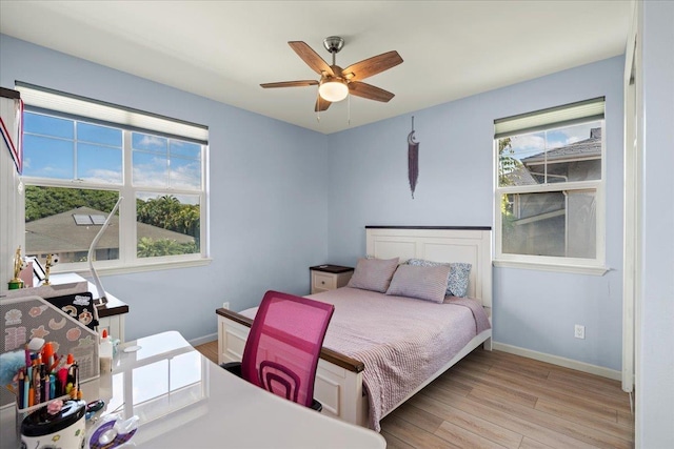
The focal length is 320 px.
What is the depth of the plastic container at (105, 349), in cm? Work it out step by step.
Edges: (105, 328), (105, 374)
Real span: about 17.1 cm
Span in the image = 374 - 328 = 46 px
Distance = focal length * real span / span in the image = 320 * 17.1 / 46 = 119.0 cm
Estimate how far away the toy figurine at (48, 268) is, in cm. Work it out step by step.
Edges: (50, 254), (46, 285)
Real span: about 16.5 cm
Span in the image = sqrt((50 - 46)^2 + (285 - 254)^2) = 31 px
Distance = focal length * real span / span in the image = 320 * 16.5 / 31 = 170.3 cm
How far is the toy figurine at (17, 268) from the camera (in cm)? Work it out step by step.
Edges: (17, 247), (16, 289)
Real span: about 18.3 cm
Span in the image = sqrt((17 - 16)^2 + (289 - 247)^2) = 42 px
Distance = focal length * real span / span in the image = 320 * 18.3 / 42 = 139.4 cm
